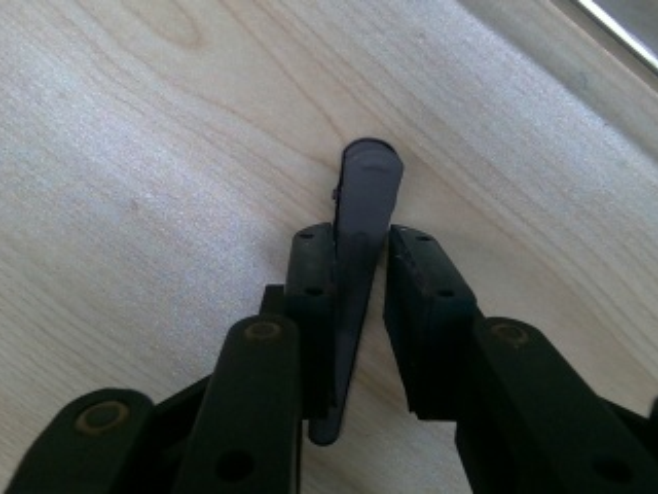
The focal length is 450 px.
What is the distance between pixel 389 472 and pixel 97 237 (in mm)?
98

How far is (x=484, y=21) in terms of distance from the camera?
99 mm

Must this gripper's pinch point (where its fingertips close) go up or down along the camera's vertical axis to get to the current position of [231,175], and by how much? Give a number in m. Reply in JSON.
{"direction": "up", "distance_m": 0.025}

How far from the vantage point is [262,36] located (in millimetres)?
99

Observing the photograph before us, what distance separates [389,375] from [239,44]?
0.088 metres

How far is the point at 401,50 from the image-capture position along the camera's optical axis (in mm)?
100

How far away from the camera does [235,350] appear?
67mm

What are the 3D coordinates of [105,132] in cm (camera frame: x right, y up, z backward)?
(-5.2, 2.7, -10.3)

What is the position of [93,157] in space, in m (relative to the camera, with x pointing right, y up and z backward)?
(-0.056, 0.021, -0.104)

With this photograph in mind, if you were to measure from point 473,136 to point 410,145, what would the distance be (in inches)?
0.58

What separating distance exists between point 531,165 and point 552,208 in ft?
0.039

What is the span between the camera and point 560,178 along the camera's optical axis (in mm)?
106

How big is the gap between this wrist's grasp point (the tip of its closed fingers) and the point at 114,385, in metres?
0.070

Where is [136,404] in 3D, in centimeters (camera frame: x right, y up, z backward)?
(-2.6, -2.2, -6.0)

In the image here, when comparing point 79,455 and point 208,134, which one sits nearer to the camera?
point 79,455

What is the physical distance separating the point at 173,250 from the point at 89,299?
0.084ft

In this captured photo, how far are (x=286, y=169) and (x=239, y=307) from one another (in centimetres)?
3.6

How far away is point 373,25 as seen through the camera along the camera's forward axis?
0.099 meters

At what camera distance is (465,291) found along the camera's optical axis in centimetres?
7.5

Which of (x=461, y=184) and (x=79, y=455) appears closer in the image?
(x=79, y=455)

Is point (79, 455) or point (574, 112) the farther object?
point (574, 112)

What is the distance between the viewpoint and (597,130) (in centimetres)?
10.4

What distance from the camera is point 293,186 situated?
106 millimetres

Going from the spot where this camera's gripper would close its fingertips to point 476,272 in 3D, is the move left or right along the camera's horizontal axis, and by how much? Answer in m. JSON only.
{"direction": "right", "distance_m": 0.029}

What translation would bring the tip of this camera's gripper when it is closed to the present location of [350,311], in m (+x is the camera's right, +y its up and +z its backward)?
(-0.003, -0.005, 0.017)
